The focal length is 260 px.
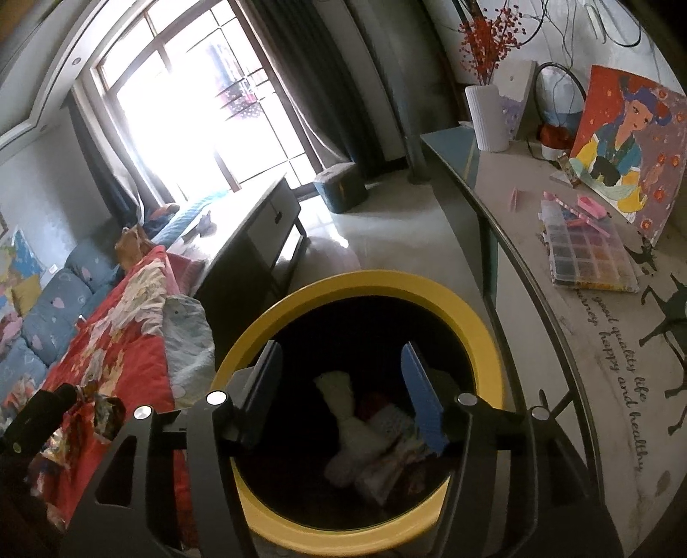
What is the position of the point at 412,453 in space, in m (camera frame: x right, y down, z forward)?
(0.096, 0.235, 0.298)

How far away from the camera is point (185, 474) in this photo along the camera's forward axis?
0.130 m

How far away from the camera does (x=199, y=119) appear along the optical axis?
5.873 feet

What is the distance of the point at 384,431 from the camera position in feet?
1.063

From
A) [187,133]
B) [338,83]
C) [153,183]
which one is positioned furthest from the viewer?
[153,183]

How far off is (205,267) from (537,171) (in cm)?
97.1

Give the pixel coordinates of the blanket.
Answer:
[115,356]

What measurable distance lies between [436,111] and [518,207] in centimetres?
122.0

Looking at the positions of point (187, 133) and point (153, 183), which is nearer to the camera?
point (187, 133)

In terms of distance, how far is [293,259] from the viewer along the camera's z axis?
1.376 meters

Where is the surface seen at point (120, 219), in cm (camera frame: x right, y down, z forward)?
(-228.4, -64.8, 192.9)

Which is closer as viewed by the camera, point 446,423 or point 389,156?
point 446,423

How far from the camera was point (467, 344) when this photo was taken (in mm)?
187

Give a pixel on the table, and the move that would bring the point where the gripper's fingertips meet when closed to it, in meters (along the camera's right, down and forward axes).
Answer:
(536,301), offset (0.256, -0.011, 0.150)

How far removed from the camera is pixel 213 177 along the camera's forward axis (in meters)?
2.190

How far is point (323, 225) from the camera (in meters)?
1.635

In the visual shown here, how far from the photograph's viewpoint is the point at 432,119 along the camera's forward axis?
1259mm

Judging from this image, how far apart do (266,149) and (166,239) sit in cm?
117.6

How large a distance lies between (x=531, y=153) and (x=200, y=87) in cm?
247.8

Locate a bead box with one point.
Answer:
[588,253]
